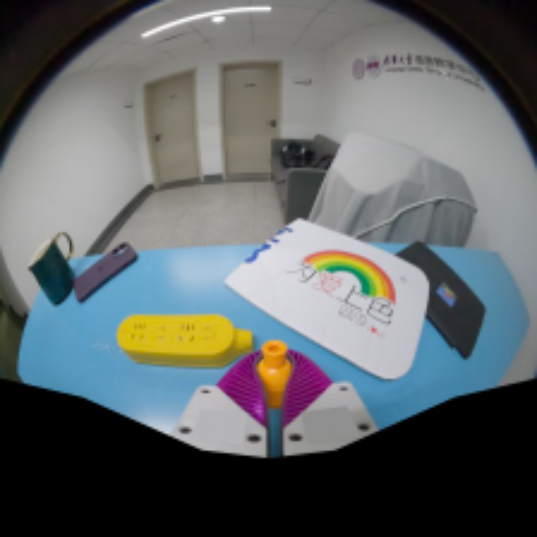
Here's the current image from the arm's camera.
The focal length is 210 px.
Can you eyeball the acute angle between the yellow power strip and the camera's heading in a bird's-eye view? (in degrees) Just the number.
85
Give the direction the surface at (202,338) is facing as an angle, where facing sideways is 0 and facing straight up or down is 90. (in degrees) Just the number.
89
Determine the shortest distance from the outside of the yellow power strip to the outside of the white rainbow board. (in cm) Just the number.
5
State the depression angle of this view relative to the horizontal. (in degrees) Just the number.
42
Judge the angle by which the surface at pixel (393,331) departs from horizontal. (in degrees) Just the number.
4
